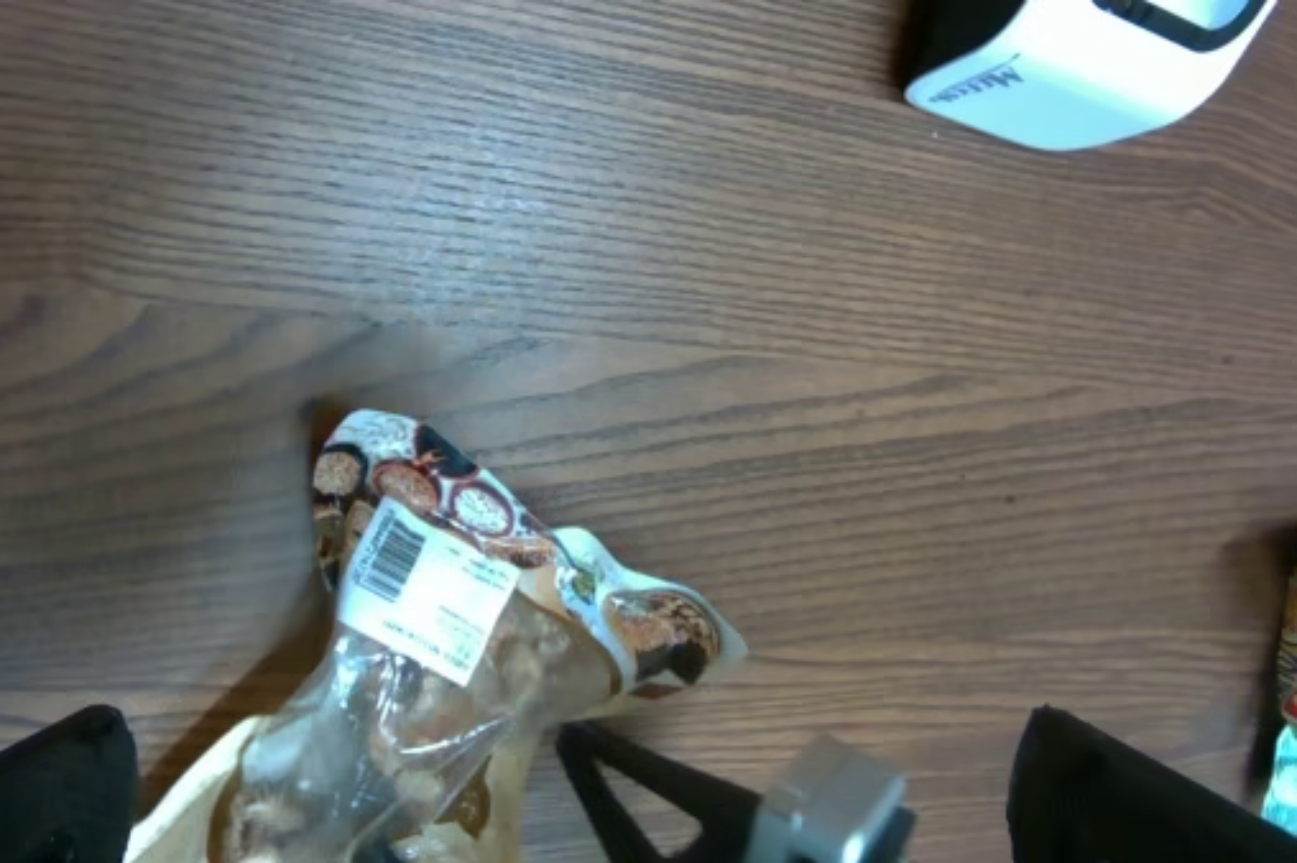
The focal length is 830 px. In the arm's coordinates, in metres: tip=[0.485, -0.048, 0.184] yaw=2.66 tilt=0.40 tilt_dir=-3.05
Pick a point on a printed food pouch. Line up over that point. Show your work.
Printed food pouch: pixel (501, 629)
Spot straight below the gripper: (373, 449)
Gap right in the image: about 0.034 m
Gap up in the image: about -0.054 m
Image right, in the arm's axes = (cos(yaw), sin(yaw)) = (cos(2.66), sin(2.66)) = (-0.886, 0.463)
Image up, in the arm's axes = (-sin(yaw), cos(yaw)) = (-0.463, -0.886)
Move = gap right * image right + gap up * image up = 0.034 * (-0.886, 0.463) + (-0.054) * (-0.463, -0.886) = (-0.005, 0.064) m
Goal = tip + move = (0.485, -0.048) + (-0.005, 0.064) = (0.480, 0.016) m
Distance to move = sqrt((-0.005)^2 + 0.064^2) = 0.064 m
Lined up before moving (within 0.02 m)? 0.064 >= 0.02, so no
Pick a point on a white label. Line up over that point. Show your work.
White label: pixel (430, 588)
Spot straight below the gripper: (373, 449)
Gap right in the image: about 0.013 m
Gap up in the image: about -0.037 m
Image right, in the arm's axes = (cos(yaw), sin(yaw)) = (cos(2.66), sin(2.66)) = (-0.886, 0.463)
Image up, in the arm's axes = (-sin(yaw), cos(yaw)) = (-0.463, -0.886)
Move = gap right * image right + gap up * image up = 0.013 * (-0.886, 0.463) + (-0.037) * (-0.463, -0.886) = (0.006, 0.039) m
Goal = tip + move = (0.485, -0.048) + (0.006, 0.039) = (0.491, -0.009) m
Distance to move = sqrt(0.006^2 + 0.039^2) = 0.039 m
Lined up before moving (within 0.02 m)? 0.039 >= 0.02, so no
